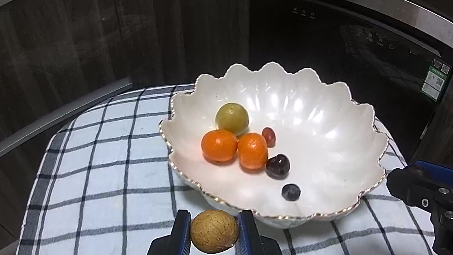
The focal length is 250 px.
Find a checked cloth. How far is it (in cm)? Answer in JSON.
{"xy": [107, 192], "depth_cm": 30.3}
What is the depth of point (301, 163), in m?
0.32
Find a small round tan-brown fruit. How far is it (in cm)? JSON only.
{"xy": [213, 229], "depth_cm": 10.8}
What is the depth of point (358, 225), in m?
0.25
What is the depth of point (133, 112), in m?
0.42
